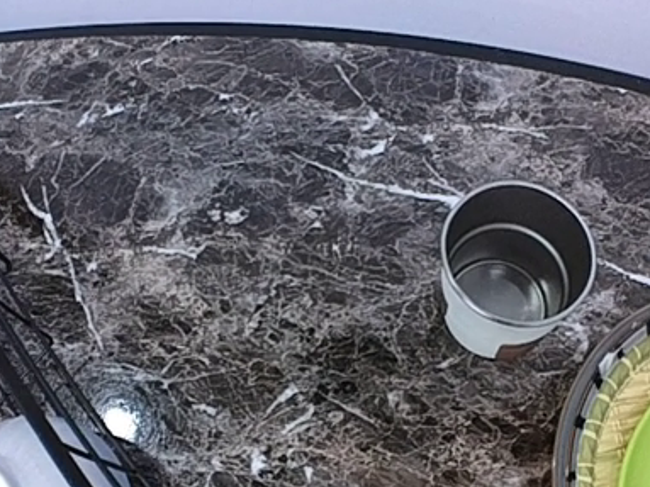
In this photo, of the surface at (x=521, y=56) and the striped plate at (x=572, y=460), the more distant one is the surface at (x=521, y=56).
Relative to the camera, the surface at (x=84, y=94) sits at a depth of 46.9 cm.
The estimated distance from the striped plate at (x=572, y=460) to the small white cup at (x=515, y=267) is 12.7 cm.
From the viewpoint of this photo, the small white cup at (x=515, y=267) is 34.8 cm away.
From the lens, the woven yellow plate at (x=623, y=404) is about 27.0 cm away.
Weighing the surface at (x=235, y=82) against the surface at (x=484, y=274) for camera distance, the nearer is the surface at (x=484, y=274).
